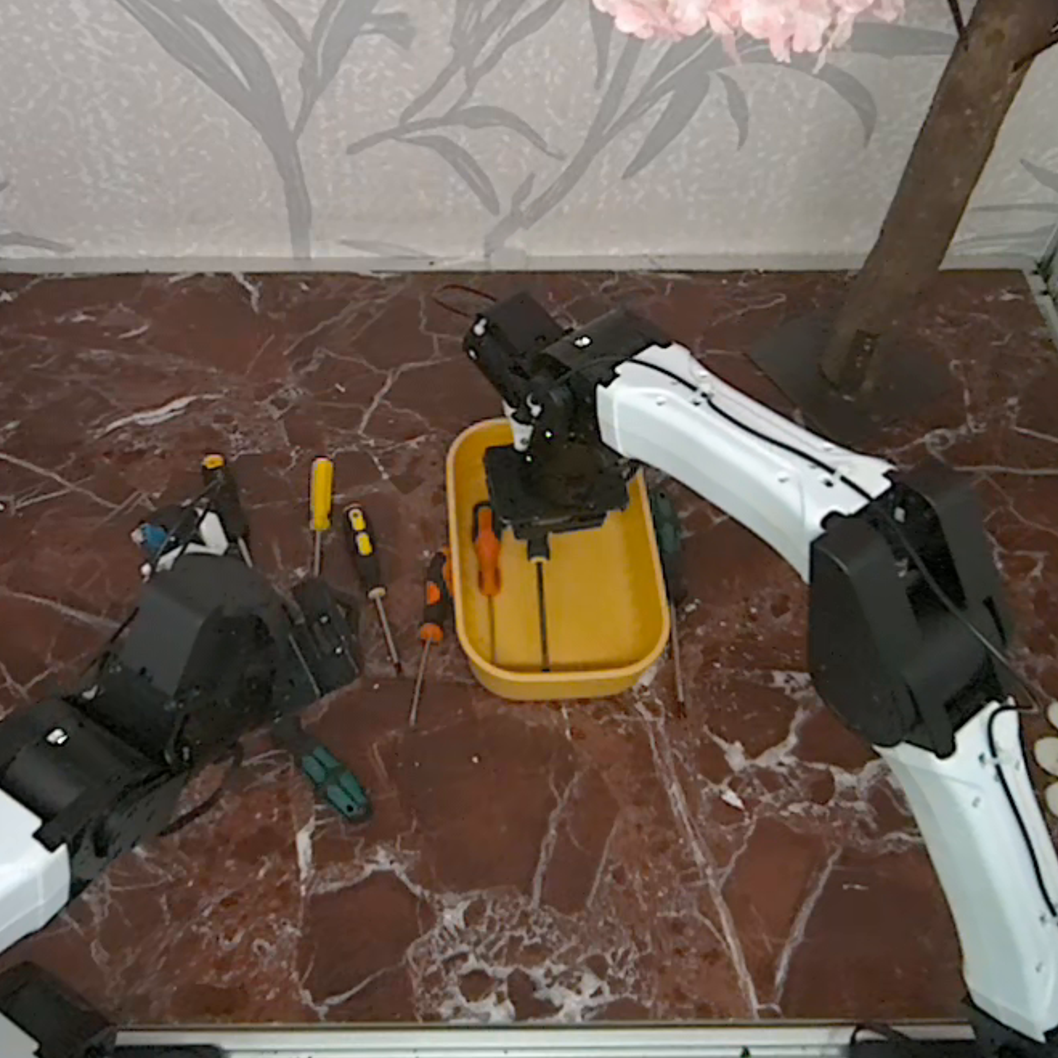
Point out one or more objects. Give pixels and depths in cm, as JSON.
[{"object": "small orange black screwdriver", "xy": [437, 572], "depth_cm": 98.2}, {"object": "black yellow small screwdriver", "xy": [365, 538], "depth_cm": 100.2}, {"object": "yellow handle screwdriver", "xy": [321, 480], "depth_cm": 104.5}]
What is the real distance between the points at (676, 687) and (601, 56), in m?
0.564
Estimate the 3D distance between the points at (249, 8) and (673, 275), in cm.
50.2
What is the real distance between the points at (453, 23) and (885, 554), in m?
0.634
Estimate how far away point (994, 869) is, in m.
0.619
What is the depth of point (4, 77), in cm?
108.8
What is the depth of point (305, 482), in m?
1.043
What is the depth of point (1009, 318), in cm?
120.1
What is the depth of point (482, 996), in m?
0.797
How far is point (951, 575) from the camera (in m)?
0.601
